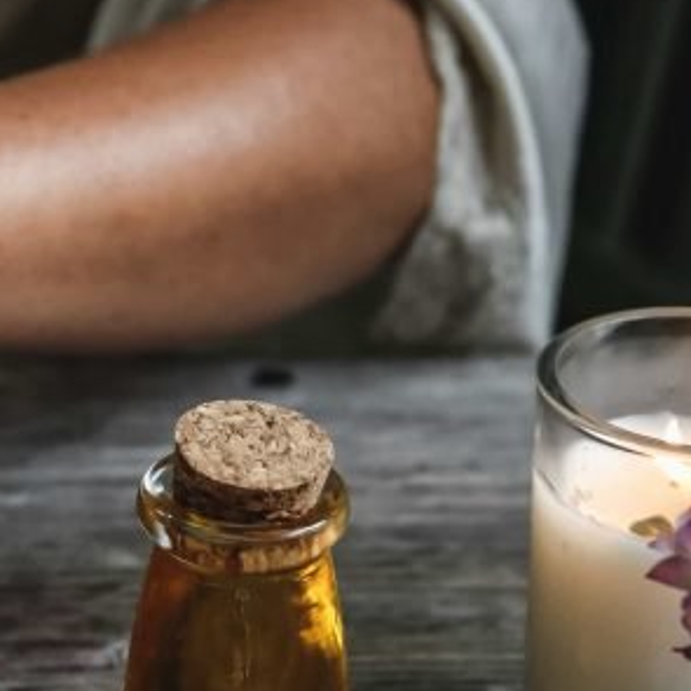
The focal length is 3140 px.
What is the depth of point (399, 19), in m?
0.81
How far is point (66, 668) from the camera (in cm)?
67.7
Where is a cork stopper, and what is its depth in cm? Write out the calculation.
Position in the image: (249, 462)
Opposite edges: (174, 455), (329, 467)
Apparent size = sqrt((329 - 174)^2 + (467 - 455)^2) = 155 px
Actual size ≈ 2.8 cm
Distance from the camera = focal length * actual size / apparent size = 3140 * 2.8 / 155 = 56.7 cm
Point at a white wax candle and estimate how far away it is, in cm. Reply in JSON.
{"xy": [640, 614], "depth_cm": 60.4}
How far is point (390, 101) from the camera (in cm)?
80.2
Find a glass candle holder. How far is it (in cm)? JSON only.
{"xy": [666, 462], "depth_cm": 59.5}
